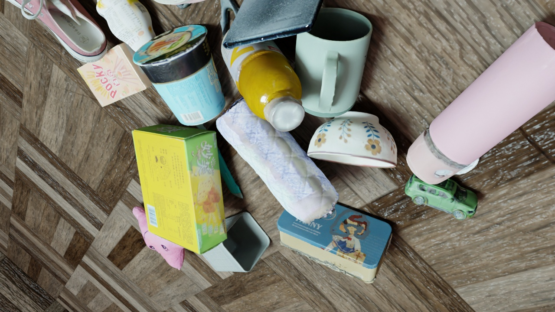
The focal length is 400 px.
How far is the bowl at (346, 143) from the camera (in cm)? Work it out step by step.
Endpoints: (310, 140), (397, 153)
True size ≈ 11.4 cm
Size in pixels = √((397 − 310)² + (153 − 140)²) = 88 px
Depth = focal length × true size ÷ size in pixels = 400 × 11.4 ÷ 88 = 51.8 cm
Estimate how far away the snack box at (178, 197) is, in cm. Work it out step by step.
Endpoints: (174, 125), (190, 250)
True size ≈ 22.9 cm
Size in pixels = √((190 − 174)² + (250 − 125)²) = 126 px
Depth = focal length × true size ÷ size in pixels = 400 × 22.9 ÷ 126 = 72.7 cm
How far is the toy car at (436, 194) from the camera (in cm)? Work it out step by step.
Endpoints: (406, 182), (476, 208)
True size ≈ 9.8 cm
Size in pixels = √((476 − 406)² + (208 − 182)²) = 75 px
Depth = focal length × true size ÷ size in pixels = 400 × 9.8 ÷ 75 = 52.3 cm
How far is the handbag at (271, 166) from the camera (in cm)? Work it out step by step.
Endpoints: (231, 106), (326, 216)
True size ≈ 20.7 cm
Size in pixels = √((326 − 231)² + (216 − 106)²) = 145 px
Depth = focal length × true size ÷ size in pixels = 400 × 20.7 ÷ 145 = 57.1 cm
